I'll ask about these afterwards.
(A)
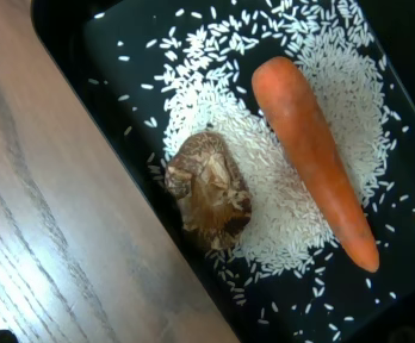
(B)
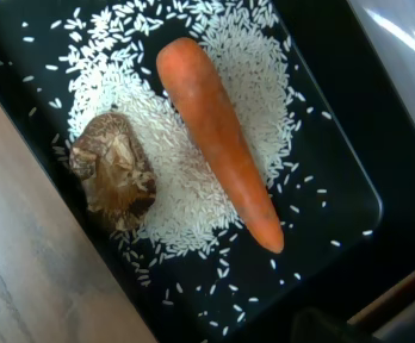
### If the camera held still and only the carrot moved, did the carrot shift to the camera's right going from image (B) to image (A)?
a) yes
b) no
a

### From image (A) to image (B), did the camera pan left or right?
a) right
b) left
a

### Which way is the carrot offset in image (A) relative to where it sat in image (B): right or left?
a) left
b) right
b

